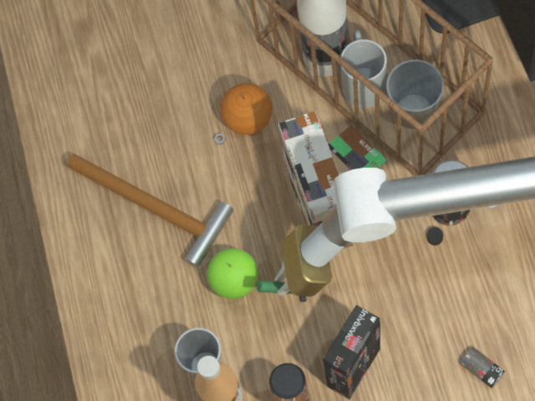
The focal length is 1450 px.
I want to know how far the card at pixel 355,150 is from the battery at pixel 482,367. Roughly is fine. 0.4 metres
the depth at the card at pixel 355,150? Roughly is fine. 2.3 metres
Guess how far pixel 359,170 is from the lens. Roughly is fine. 1.9 metres
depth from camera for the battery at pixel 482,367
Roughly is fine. 2.2 metres
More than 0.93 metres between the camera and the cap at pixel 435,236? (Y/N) Y
